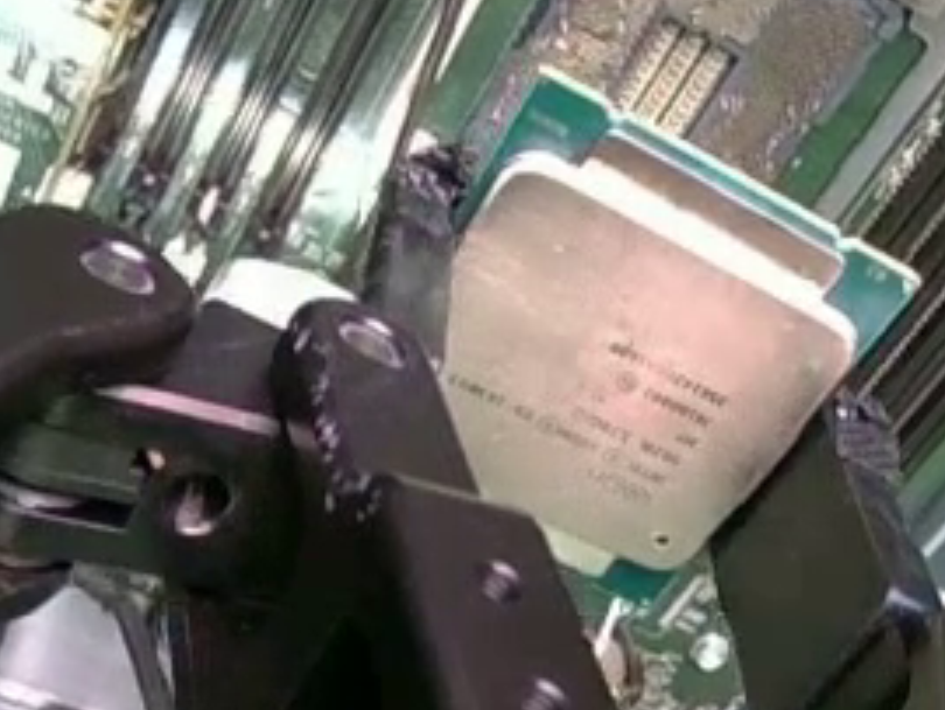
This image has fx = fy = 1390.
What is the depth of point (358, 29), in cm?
21.8
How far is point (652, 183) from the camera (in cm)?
14.3
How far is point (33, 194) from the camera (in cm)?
23.6
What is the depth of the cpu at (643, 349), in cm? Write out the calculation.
Physical size ≈ 4.2 cm
Endpoints: (459, 245), (797, 436)
Apparent size = √((797 - 459)² + (436 - 245)²) = 388 px
Depth = focal length · physical size / apparent size = 1390 · 4.2 / 388 = 15.0 cm
